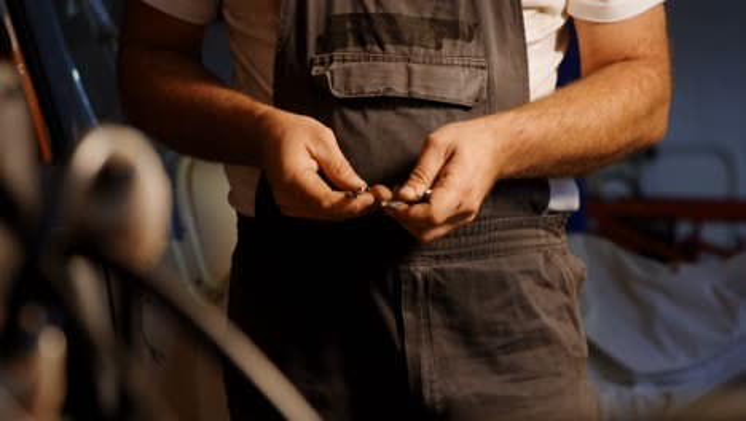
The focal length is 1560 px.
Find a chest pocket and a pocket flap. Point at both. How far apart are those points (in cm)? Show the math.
Chest pocket: pixel (396, 83), depth ~ 151.7 cm
Pocket flap: pixel (402, 77), depth ~ 152.3 cm
Gap across the image ~ 0.9 cm
Depth gap = 152.3 - 151.7 = 0.6 cm
Straight-line distance = sqrt(gap across the image**2 + depth gap**2) = sqrt(0.9**2 + 0.6**2) = 1.1 cm
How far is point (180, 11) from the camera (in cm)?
164.0
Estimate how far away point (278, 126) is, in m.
1.456
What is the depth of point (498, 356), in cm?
154.6
